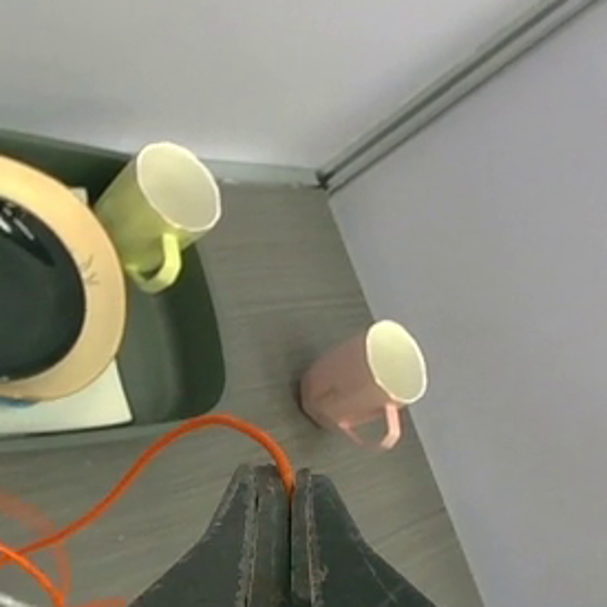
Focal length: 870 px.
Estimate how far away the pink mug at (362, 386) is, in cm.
85.5
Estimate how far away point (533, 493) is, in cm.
94.3
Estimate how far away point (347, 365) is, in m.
0.821
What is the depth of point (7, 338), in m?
0.616
